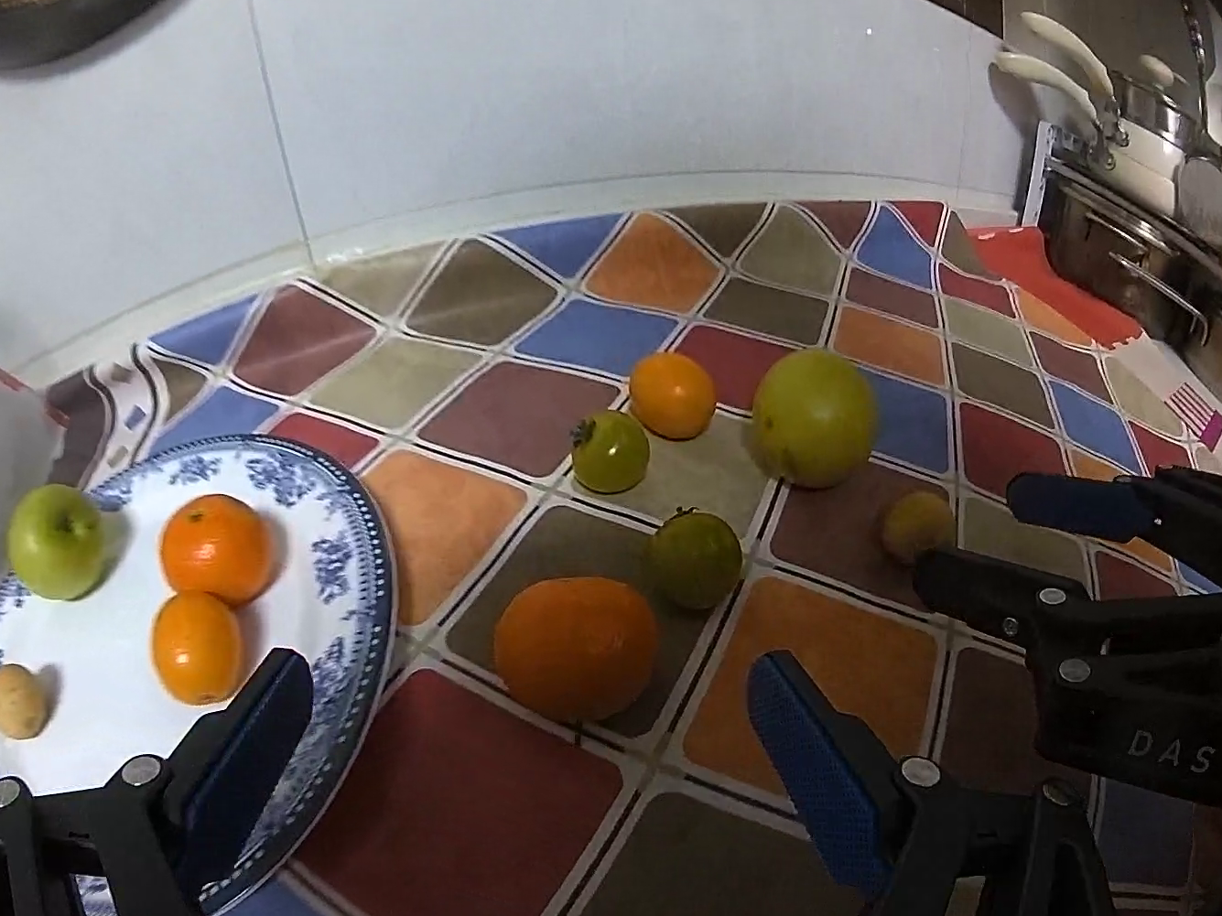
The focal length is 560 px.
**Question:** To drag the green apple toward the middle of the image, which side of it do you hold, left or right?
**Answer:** Right

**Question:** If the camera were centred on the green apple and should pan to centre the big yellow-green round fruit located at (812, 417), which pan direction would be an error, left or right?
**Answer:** Left

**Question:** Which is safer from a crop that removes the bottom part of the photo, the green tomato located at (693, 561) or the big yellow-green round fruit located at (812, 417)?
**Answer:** The big yellow-green round fruit

